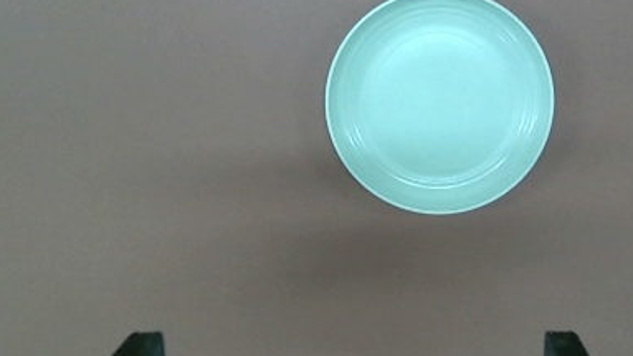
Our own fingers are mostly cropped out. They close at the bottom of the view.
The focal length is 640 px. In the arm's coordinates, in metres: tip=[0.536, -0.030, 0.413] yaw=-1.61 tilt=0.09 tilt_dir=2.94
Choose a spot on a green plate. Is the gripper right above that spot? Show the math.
Green plate: pixel (442, 83)
Going straight down, the gripper lands at: (391, 93)
Error right in the picture ≈ 0.045 m
Error up in the picture ≈ 0.007 m
Picture right, in the arm's axes = (cos(yaw), sin(yaw)) = (cos(-1.61), sin(-1.61)) = (-0.039, -0.999)
Picture up, in the arm's axes = (-sin(yaw), cos(yaw)) = (0.999, -0.039)
Move = error right × picture right + error up × picture up = 0.045 × (-0.039, -0.999) + 0.007 × (0.999, -0.039) = (0.005, -0.045) m
New position = tip + move = (0.536, -0.030) + (0.005, -0.045) = (0.541, -0.075) m
Distance to move = √(0.005² + (-0.045)²) = 0.045 m
Lined up (within 0.02 m)? 0.045 ≥ 0.02, so no
